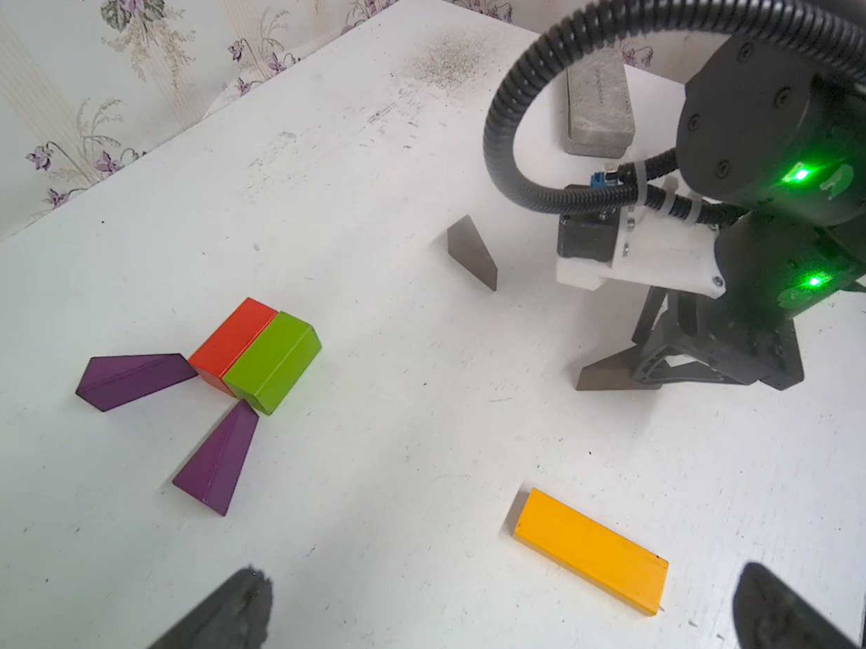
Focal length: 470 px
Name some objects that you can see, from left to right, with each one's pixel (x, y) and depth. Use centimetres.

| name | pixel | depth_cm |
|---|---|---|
| purple triangular block | [107, 383] | 31.2 |
| purple triangular block | [211, 475] | 28.1 |
| orange rectangular block | [216, 356] | 32.4 |
| green block | [263, 375] | 31.7 |
| orange rectangular block | [633, 574] | 27.7 |

